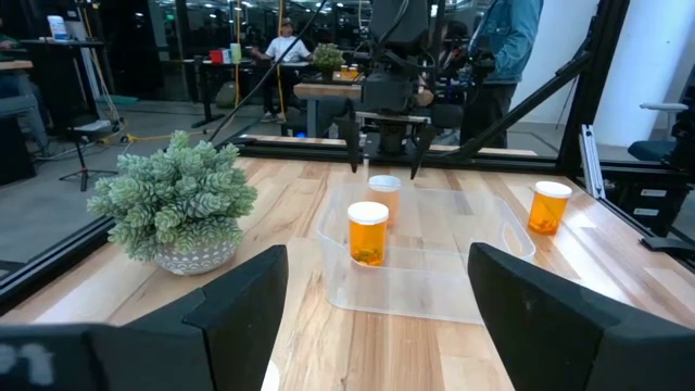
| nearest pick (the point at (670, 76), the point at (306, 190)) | point at (306, 190) |
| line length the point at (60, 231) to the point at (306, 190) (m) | 2.45 |
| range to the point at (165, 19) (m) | 3.97 |
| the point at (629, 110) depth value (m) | 3.21 |
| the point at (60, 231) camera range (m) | 2.27 |
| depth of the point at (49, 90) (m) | 3.22 |
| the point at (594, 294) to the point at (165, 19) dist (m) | 4.91 |
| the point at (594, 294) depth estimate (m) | 0.07 |
